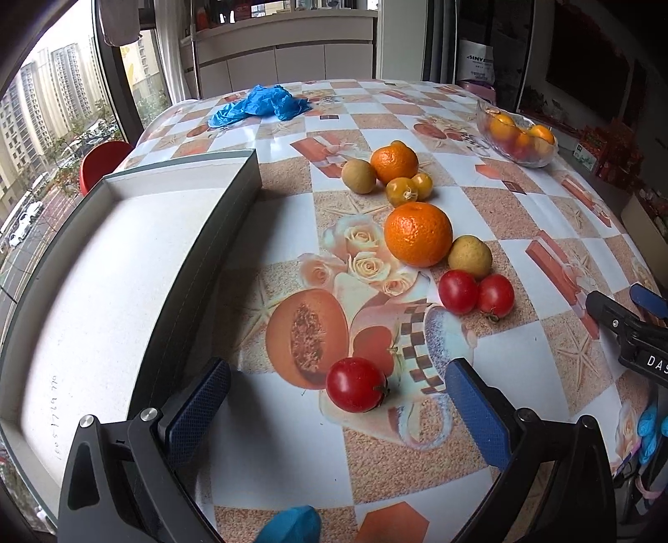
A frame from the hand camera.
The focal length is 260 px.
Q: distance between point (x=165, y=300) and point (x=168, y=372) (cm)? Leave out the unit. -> 3
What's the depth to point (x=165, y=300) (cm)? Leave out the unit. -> 10
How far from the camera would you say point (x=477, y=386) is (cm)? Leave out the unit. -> 8
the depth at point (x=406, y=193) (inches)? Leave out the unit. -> 6
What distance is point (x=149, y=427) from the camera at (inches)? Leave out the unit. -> 2
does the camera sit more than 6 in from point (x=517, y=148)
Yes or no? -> Yes.
